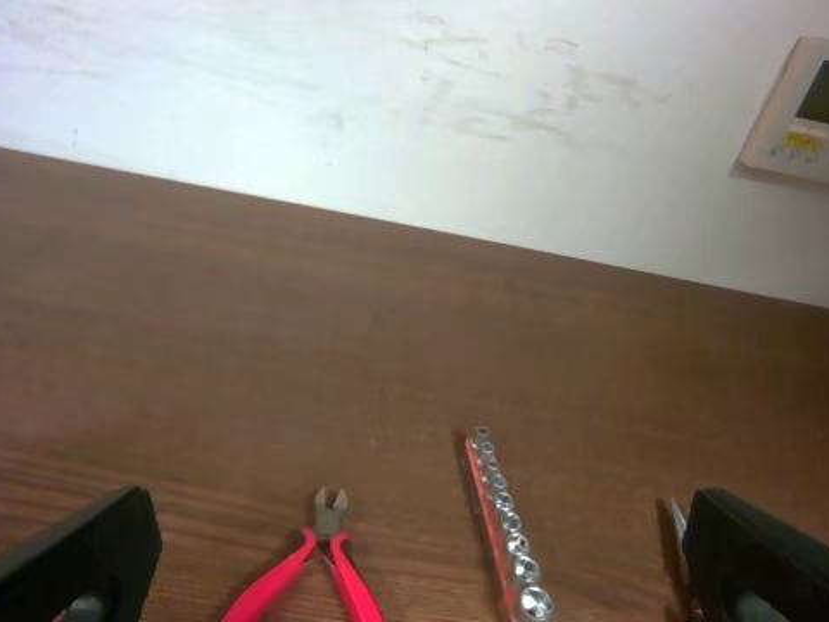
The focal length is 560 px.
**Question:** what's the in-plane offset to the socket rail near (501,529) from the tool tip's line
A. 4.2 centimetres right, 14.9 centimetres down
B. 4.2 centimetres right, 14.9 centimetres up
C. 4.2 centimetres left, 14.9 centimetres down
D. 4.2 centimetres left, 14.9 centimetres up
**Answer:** A

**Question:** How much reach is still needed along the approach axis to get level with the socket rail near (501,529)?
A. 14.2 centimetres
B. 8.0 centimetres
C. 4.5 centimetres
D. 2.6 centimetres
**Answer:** A

